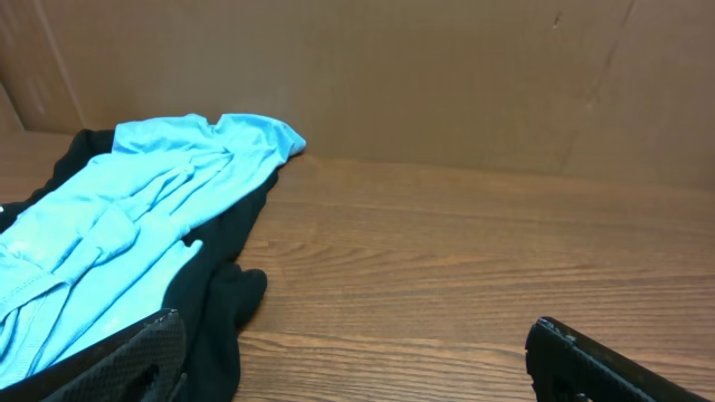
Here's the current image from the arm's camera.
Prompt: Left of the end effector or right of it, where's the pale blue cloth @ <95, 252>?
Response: Left, that's it.

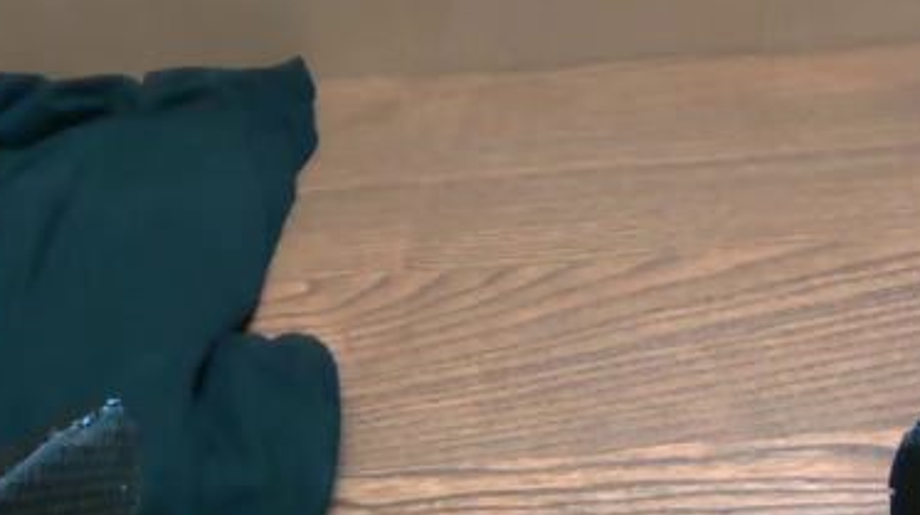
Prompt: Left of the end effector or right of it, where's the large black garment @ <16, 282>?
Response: Left, that's it.

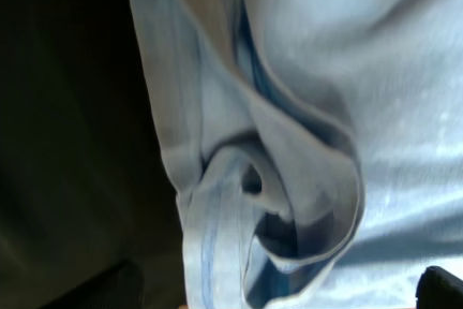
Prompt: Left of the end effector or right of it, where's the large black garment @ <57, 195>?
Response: Left, that's it.

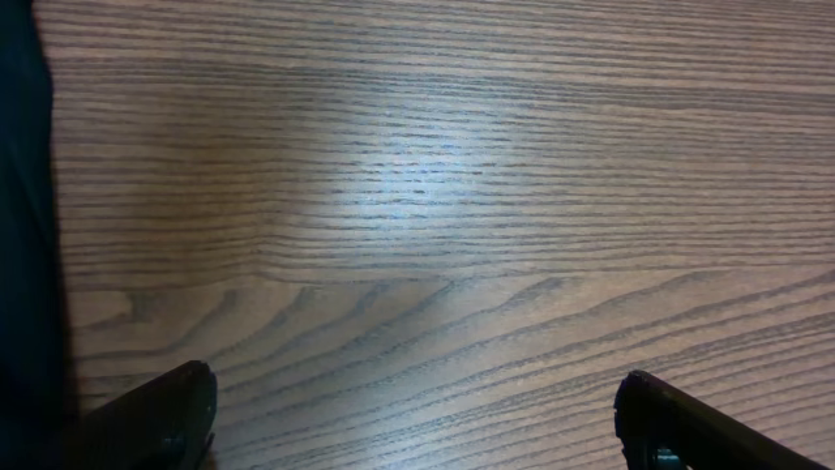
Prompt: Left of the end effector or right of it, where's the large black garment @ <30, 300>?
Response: Left, that's it.

